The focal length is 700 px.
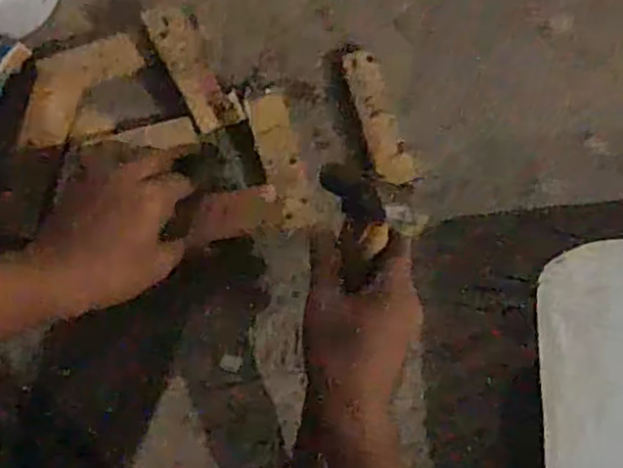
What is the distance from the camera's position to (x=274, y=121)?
56.9cm

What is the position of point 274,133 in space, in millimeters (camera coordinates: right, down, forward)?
(-30, -81, 568)

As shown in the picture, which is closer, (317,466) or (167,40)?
(317,466)

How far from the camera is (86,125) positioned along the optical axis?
53.2 centimetres

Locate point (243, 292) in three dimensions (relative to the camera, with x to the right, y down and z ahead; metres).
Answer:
(-0.052, 0.044, 0.526)

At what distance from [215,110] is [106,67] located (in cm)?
8.9

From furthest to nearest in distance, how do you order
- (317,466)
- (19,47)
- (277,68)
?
(277,68) → (19,47) → (317,466)

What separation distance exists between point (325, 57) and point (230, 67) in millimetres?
79

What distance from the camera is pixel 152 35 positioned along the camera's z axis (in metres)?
0.541

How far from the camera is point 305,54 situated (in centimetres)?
57.3

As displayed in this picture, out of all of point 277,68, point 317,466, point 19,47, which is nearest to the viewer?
point 317,466

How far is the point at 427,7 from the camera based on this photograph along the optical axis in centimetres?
61.5

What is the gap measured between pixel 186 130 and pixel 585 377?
15.45 inches

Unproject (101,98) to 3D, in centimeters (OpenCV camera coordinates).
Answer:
(-16.1, -10.4, 53.4)

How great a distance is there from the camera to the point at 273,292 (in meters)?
0.528

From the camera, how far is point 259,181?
0.561 m

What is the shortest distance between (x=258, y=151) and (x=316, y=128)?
0.051 metres

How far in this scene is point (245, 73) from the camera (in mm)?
562

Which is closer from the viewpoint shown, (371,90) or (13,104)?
(13,104)

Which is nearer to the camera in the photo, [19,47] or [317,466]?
[317,466]

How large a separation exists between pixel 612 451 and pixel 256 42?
0.455m

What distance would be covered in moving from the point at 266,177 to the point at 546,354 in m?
0.271

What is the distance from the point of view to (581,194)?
588mm
